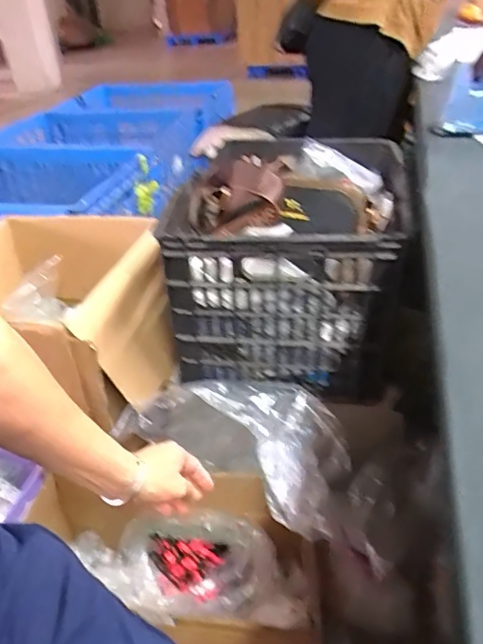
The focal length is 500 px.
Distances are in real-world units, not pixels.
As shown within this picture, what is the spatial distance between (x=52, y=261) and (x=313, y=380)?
0.589 m

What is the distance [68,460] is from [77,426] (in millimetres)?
30

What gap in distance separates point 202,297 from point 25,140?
173.0 cm

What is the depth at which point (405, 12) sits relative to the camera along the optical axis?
1.176 meters

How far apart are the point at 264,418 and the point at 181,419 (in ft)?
0.559

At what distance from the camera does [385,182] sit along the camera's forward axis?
0.917 metres

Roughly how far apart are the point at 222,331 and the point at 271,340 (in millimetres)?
74

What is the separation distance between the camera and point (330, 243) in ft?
2.097

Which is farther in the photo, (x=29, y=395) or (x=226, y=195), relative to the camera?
(x=226, y=195)

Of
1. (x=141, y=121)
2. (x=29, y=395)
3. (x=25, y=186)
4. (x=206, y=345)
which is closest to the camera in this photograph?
(x=29, y=395)

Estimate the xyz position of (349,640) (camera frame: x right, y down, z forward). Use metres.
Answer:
(0.184, 0.542, 0.816)

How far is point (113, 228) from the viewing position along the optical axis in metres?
1.061

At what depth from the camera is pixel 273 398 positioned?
71.9cm

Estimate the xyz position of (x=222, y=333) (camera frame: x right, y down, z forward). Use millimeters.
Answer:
(-29, 19, 747)

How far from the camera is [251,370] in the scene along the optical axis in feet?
2.575

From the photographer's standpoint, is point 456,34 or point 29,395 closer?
point 29,395

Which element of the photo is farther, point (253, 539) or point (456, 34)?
point (456, 34)

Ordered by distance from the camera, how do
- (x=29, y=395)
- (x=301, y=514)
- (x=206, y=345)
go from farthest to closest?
(x=206, y=345) → (x=301, y=514) → (x=29, y=395)

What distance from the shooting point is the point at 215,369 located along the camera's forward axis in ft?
2.599

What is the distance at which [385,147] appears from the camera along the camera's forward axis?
38.58 inches

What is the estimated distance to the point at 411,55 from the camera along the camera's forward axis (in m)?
1.256

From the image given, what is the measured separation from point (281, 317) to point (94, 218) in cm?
55.4

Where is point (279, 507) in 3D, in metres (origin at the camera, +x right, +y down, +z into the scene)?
(0.053, 0.259, 0.678)
